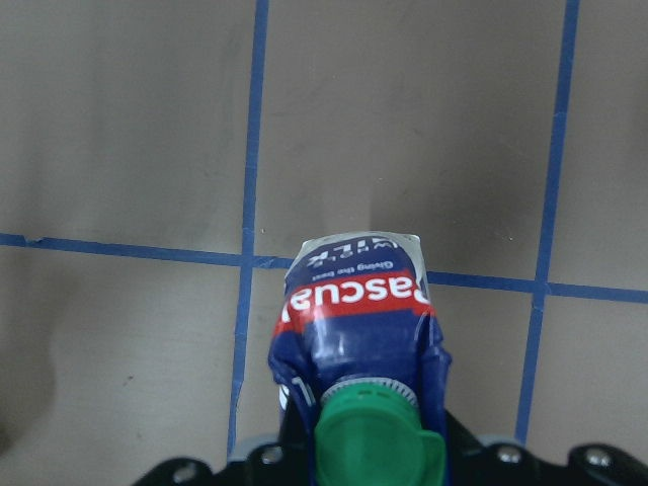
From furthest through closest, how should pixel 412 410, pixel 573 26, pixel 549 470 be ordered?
1. pixel 573 26
2. pixel 412 410
3. pixel 549 470

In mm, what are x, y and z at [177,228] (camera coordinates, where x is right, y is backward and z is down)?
(-122, -389, -12)

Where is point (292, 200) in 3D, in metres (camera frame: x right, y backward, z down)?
(-0.028, -0.381, -0.034)

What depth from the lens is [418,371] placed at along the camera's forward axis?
0.138 meters

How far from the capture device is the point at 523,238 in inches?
14.73

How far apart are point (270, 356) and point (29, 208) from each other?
34.5 centimetres

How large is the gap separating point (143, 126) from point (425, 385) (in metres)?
0.332

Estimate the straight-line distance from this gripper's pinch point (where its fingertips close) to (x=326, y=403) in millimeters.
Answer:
32

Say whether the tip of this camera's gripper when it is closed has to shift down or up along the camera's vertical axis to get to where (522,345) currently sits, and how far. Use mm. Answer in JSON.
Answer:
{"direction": "down", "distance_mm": 26}

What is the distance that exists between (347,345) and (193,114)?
11.70 inches

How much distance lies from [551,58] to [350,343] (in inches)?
12.79

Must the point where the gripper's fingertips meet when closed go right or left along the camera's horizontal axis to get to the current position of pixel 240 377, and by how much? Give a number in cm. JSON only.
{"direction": "left", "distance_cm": 8.4}

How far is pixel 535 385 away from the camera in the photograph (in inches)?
15.16

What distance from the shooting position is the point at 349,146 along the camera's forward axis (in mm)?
375

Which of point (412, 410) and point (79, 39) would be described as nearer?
point (412, 410)

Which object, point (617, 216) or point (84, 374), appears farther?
point (84, 374)

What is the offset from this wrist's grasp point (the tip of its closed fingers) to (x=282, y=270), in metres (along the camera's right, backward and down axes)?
(-0.047, -0.227, -0.035)

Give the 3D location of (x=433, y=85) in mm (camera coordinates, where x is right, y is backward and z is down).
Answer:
(84, -367, -123)

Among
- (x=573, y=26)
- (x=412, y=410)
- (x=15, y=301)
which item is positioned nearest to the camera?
(x=412, y=410)

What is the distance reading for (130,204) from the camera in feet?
1.276

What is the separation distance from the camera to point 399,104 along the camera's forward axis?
369 mm

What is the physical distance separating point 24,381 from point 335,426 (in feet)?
1.302

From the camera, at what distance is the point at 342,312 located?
144 millimetres

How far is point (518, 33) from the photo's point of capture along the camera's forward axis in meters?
0.359

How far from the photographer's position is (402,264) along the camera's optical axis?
160 millimetres

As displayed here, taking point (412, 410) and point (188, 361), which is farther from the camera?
point (188, 361)

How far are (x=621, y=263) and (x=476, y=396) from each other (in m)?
0.156
